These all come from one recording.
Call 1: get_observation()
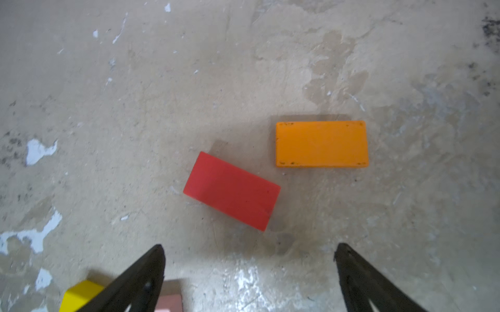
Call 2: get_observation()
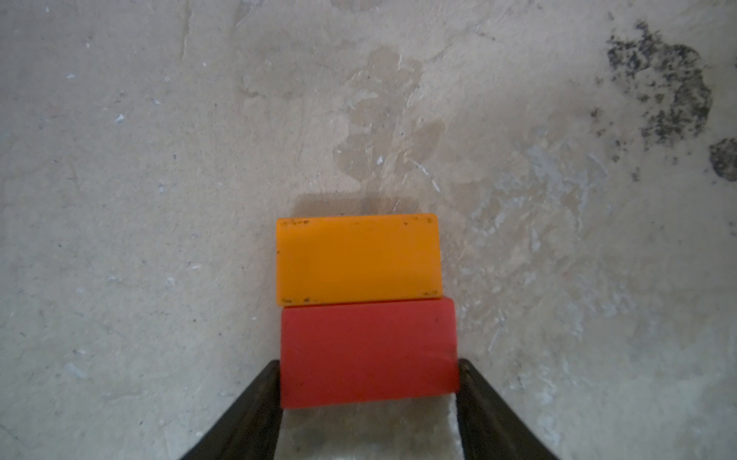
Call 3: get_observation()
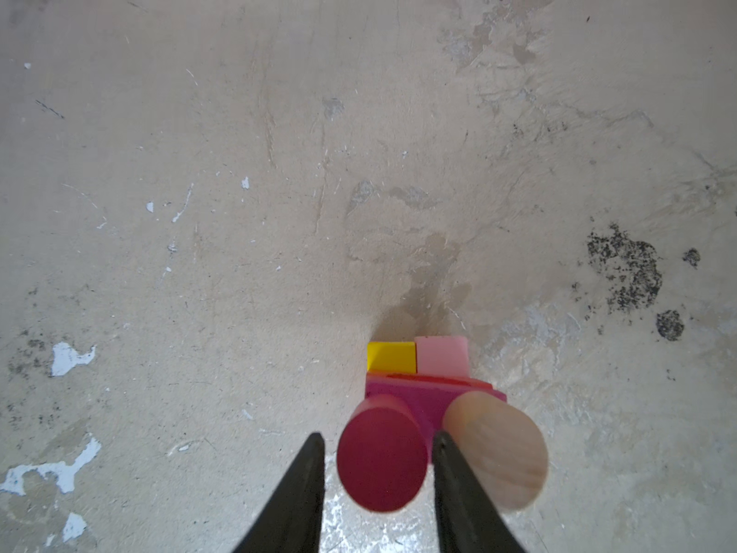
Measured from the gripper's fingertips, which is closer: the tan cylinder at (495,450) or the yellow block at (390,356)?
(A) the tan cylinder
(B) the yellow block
(A)
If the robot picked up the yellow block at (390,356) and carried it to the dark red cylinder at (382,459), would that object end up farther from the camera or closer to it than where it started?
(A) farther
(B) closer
(B)
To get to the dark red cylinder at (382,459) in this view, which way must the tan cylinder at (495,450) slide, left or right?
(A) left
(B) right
(A)
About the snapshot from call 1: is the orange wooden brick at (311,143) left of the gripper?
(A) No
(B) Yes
(A)
